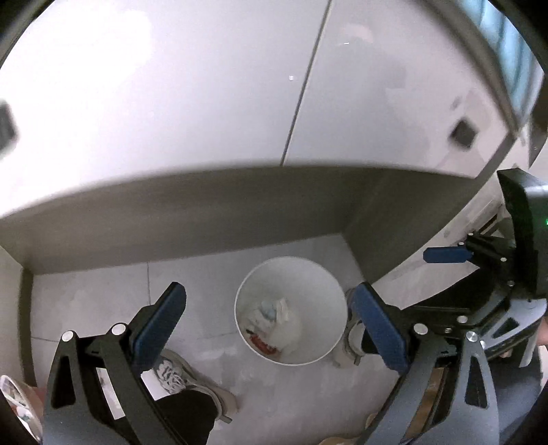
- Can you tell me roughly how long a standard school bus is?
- About 11 to 12 metres.
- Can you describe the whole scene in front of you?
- I'm looking down at a light tiled floor where a round white bin holds some crumpled rubbish. A large, smooth white surface fills the upper part of the view, and the black fingers of a gripper reach in from the bottom. Parts of someone's shoes and dark-clothed legs can be seen around the lower edges.
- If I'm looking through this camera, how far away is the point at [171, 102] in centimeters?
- Looks like 7.9 cm.
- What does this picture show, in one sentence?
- It shows a white bin with some rubbish in it on a tiled floor, seen past black gripper fingers and beneath a large white surface.
